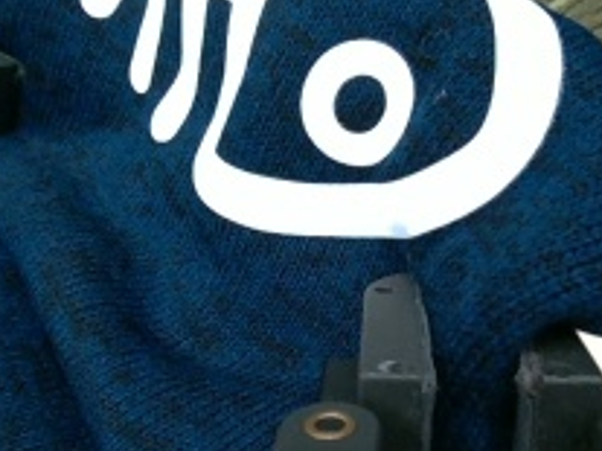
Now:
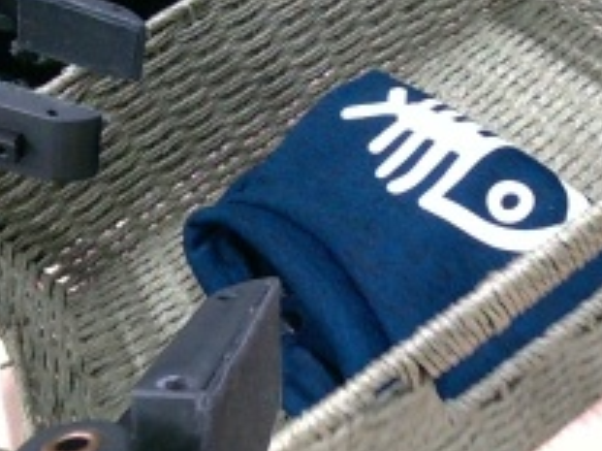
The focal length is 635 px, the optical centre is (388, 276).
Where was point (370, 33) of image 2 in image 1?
out of view
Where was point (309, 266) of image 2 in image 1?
hidden
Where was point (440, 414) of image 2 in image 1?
hidden
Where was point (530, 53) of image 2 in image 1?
hidden
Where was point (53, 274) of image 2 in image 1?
out of view
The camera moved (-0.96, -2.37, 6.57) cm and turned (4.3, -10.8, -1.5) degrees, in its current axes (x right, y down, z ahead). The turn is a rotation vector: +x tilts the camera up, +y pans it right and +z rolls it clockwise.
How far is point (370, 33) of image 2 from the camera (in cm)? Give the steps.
In image 1: out of view, so can't triangulate
Depth ≈ 40.2 cm
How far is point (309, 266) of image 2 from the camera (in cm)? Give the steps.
In image 1: hidden, so can't triangulate
Depth ≈ 27.7 cm
